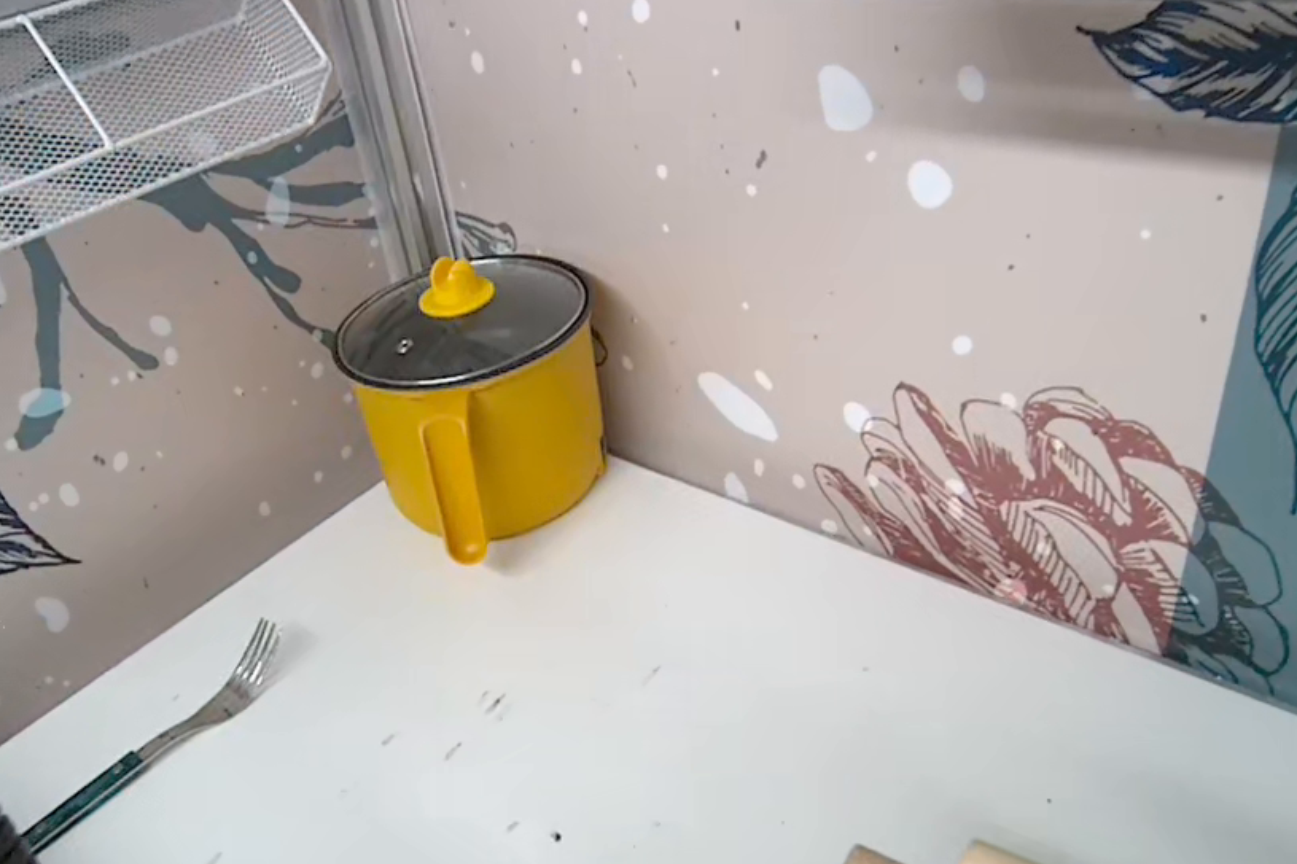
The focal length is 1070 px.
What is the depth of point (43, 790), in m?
0.604
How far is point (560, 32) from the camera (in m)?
0.660
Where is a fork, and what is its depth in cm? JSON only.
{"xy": [223, 705], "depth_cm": 63.1}
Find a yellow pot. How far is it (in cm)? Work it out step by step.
Location: (467, 347)
Edge pixels: (372, 447), (592, 357)
Size in pixels = sqrt((592 - 372)^2 + (447 - 357)^2) = 238 px
Actual size: about 14.9 cm
Distance = focal length * actual size / size in pixels = 1070 * 14.9 / 238 = 67.0 cm
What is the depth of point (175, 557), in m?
0.769
